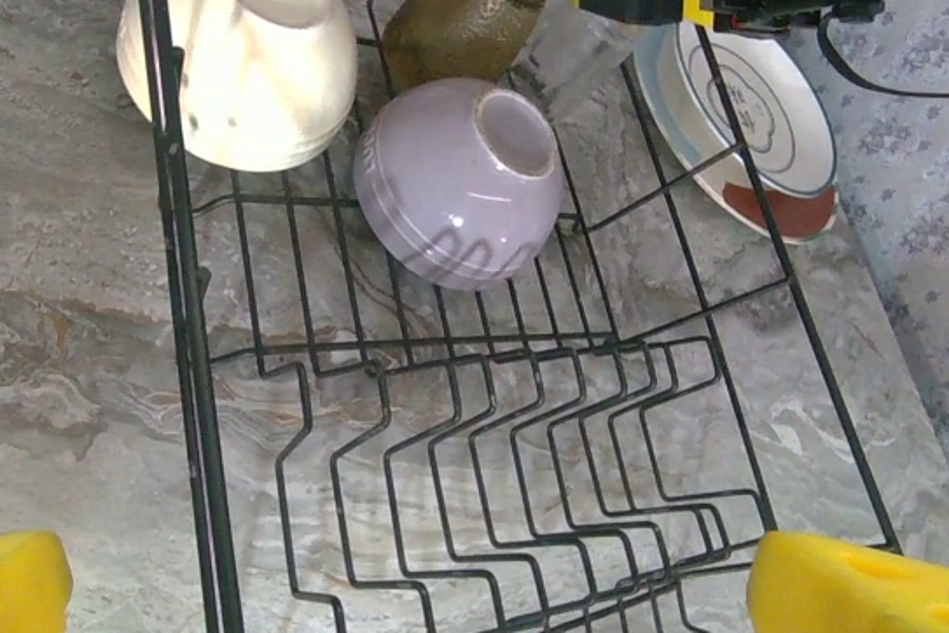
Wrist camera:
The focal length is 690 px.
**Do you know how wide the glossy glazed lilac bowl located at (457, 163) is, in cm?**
10.1 centimetres

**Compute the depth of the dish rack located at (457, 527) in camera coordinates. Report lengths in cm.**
That's 34.9 centimetres.

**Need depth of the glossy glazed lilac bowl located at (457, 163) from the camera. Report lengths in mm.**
I'd say 317 millimetres.

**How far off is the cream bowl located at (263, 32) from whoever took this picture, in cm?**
Depth: 28.3 centimetres.

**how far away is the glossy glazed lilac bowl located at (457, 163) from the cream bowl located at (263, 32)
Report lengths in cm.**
Somewhere around 10.2 centimetres.

